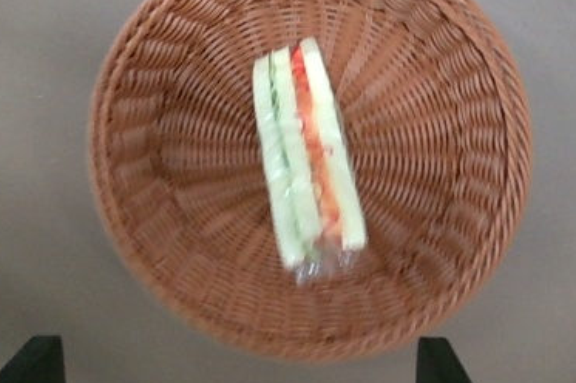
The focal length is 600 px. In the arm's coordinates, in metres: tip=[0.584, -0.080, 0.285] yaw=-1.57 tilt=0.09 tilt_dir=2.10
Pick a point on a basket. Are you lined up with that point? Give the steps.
Basket: pixel (162, 238)
Going straight down, the gripper lands at: (293, 169)
Gap right in the picture ≈ -0.101 m
Gap up in the picture ≈ -0.067 m
Picture right, in the arm's axes = (cos(yaw), sin(yaw)) = (cos(-1.57), sin(-1.57)) = (0.001, -1.000)
Picture up, in the arm's axes = (-sin(yaw), cos(yaw)) = (1.000, 0.001)
Move = gap right · picture right + gap up · picture up = -0.101 · (0.001, -1.000) + (-0.067) · (1.000, 0.001) = (-0.067, 0.101) m
Goal = tip + move = (0.584, -0.080) + (-0.067, 0.101) = (0.517, 0.021) m
Length of the move = √((-0.067)² + 0.101²) = 0.121 m
Lined up (within 0.02 m)? 0.121 ≥ 0.02, so no
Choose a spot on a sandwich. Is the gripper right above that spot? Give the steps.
Sandwich: pixel (308, 161)
Going straight down, the gripper lands at: (293, 169)
Gap right in the picture ≈ 0.009 m
Gap up in the picture ≈ 0.005 m
Picture right, in the arm's axes = (cos(yaw), sin(yaw)) = (cos(-1.57), sin(-1.57)) = (0.001, -1.000)
Picture up, in the arm's axes = (-sin(yaw), cos(yaw)) = (1.000, 0.001)
Move = gap right · picture right + gap up · picture up = 0.009 · (0.001, -1.000) + 0.005 · (1.000, 0.001) = (0.005, -0.009) m
Goal = tip + move = (0.584, -0.080) + (0.005, -0.009) = (0.589, -0.089) m
Length of the move = √(0.005² + (-0.009)²) = 0.010 m
Lined up (within 0.02 m)? 0.010 < 0.02, so yes
